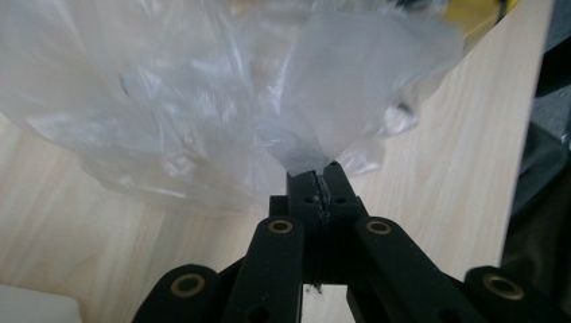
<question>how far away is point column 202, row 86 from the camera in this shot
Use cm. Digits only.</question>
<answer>15.9</answer>
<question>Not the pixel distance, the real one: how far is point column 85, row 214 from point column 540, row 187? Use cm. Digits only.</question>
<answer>38.8</answer>
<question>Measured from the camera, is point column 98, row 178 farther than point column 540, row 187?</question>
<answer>no</answer>
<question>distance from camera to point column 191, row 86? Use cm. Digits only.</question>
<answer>15.8</answer>
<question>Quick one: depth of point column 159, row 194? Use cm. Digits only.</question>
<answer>15.4</answer>
